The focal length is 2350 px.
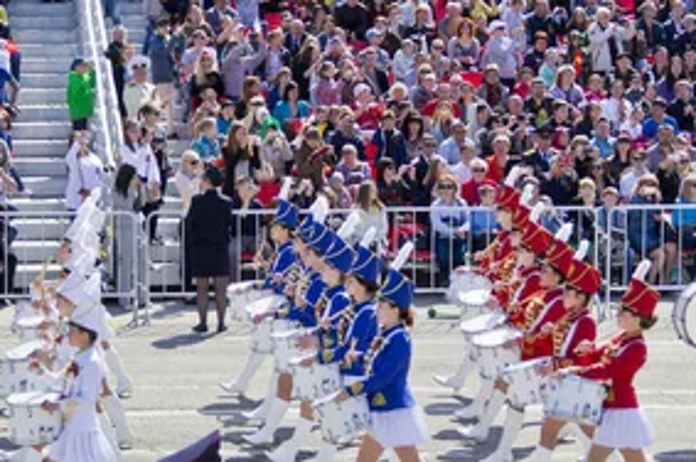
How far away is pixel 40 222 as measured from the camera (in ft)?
84.0

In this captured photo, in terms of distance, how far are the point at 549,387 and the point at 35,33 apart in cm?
1676

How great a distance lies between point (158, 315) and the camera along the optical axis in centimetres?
2413

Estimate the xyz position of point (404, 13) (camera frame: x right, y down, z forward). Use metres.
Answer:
(0.72, -2.78, 30.06)

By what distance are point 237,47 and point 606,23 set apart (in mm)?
4894

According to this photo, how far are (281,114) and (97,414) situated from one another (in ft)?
41.3

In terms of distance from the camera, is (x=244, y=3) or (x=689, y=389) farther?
(x=244, y=3)

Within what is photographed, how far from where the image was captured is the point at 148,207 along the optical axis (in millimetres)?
24502

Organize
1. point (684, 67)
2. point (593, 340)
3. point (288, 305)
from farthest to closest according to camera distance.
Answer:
point (684, 67) > point (288, 305) > point (593, 340)

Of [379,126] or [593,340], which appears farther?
[379,126]

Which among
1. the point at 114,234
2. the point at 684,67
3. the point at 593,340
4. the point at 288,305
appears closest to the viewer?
the point at 593,340

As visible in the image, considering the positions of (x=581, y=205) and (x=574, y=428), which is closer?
(x=574, y=428)

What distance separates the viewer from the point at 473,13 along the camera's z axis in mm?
30205

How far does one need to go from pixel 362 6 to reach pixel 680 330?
12622 mm

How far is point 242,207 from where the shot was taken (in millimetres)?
24557

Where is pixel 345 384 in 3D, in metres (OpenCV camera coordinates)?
(-0.02, 0.99, 15.12)

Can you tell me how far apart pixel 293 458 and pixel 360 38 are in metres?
13.3

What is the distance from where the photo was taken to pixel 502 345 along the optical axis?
58.1 feet

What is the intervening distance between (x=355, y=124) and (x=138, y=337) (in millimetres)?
4859

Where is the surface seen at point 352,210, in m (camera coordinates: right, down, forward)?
(0.05, -0.20, 22.24)

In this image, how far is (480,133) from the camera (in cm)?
2704

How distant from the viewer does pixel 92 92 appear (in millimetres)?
27559

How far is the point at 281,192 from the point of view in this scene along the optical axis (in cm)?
2500
